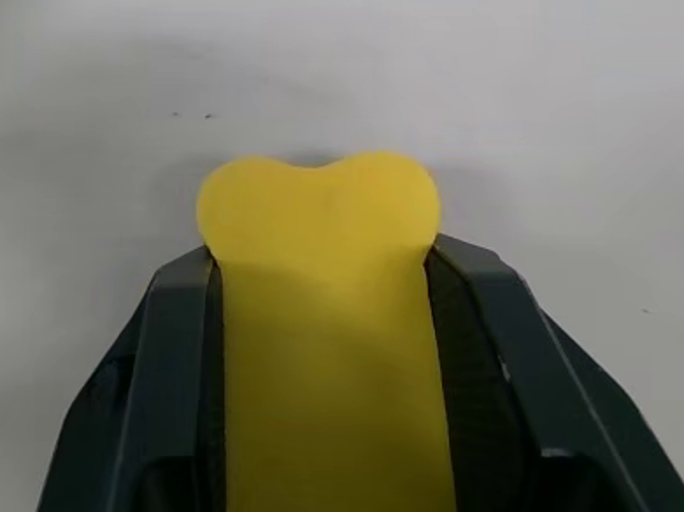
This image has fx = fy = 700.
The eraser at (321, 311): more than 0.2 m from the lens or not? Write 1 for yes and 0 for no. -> 0
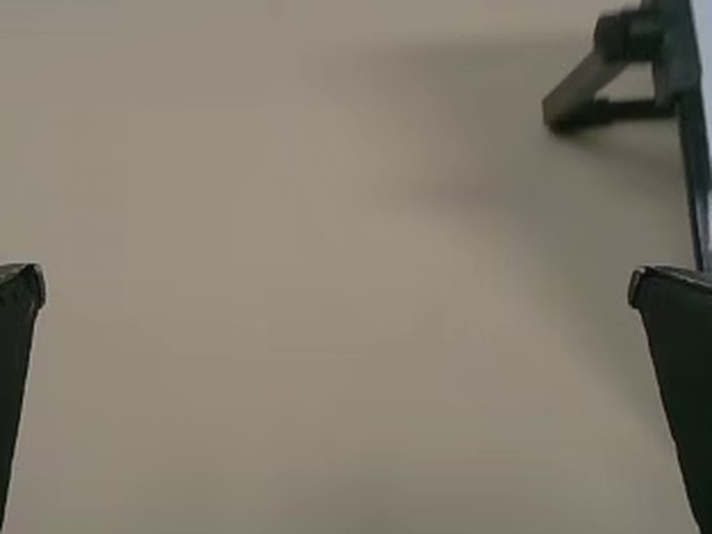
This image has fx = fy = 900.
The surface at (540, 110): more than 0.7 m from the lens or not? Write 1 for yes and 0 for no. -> 0
